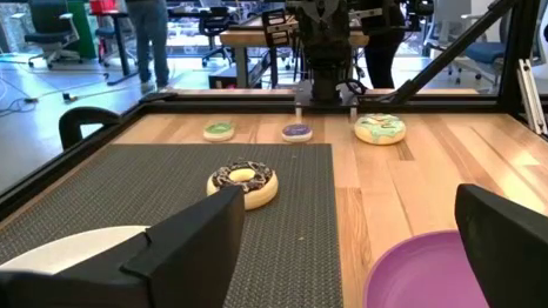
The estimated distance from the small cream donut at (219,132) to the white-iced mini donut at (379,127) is 26.7 cm.
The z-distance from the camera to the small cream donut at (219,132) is 64.6 cm.
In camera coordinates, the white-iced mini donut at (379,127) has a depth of 61.2 cm.
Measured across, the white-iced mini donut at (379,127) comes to 8.0 cm.
